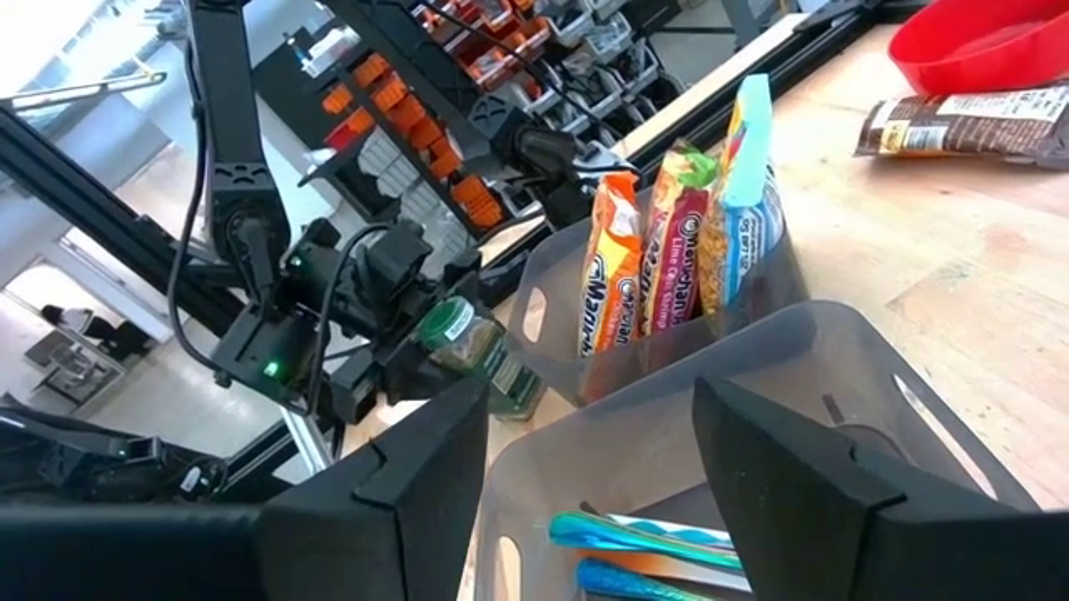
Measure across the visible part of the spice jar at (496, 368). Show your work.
Real size: about 11.3 cm
Opposite edges: (431, 311), (536, 404)
Size in the image = sqrt((536 - 431)^2 + (404 - 311)^2) = 140 px
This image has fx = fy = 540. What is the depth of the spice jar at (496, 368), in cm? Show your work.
Distance from the camera = focal length * real size / size in the image = 540 * 11.3 / 140 = 43.6 cm
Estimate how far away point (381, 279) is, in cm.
39.7
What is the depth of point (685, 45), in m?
3.66
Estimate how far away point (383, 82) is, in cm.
238.9
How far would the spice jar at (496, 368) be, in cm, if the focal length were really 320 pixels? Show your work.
Distance from the camera = focal length * real size / size in the image = 320 * 11.3 / 140 = 25.8 cm
